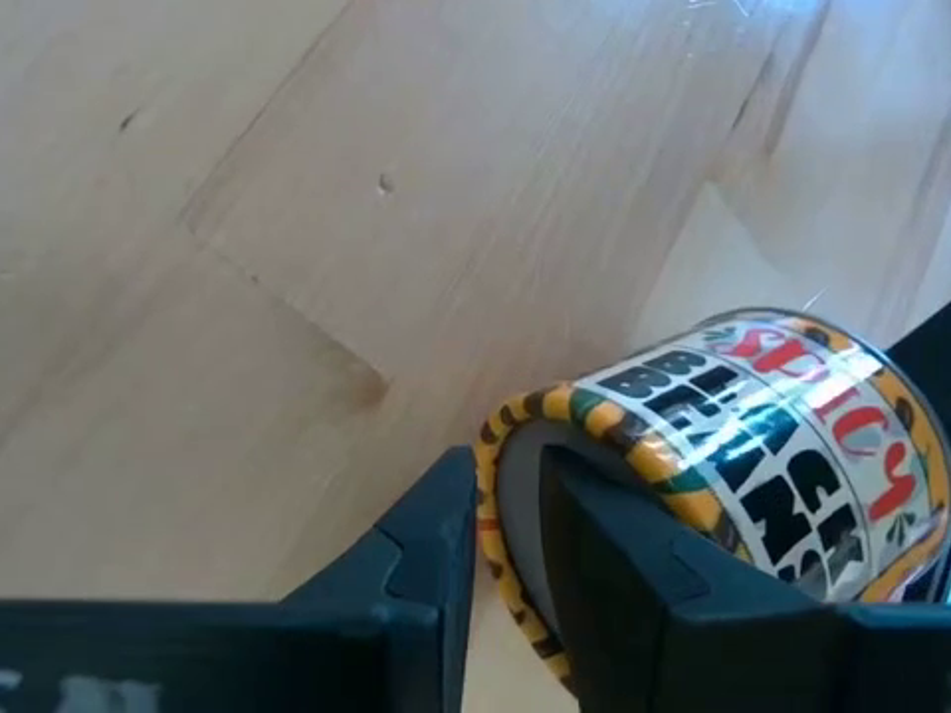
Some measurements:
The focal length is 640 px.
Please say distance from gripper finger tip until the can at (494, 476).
0.6 cm
